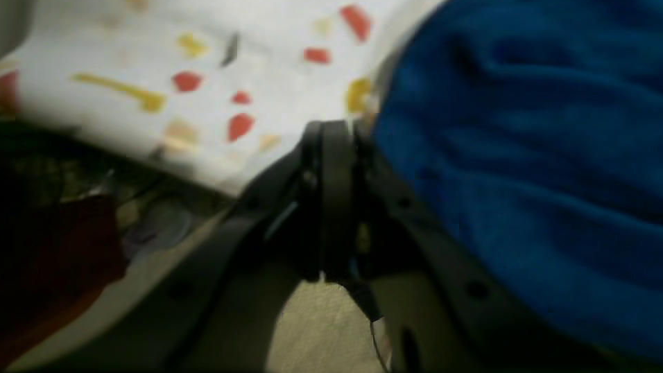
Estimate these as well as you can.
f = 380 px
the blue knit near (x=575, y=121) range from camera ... 13 centimeters.
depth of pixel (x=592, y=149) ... 13 centimeters.
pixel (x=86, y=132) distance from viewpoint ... 12 centimeters.
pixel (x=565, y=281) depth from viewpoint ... 14 centimeters.
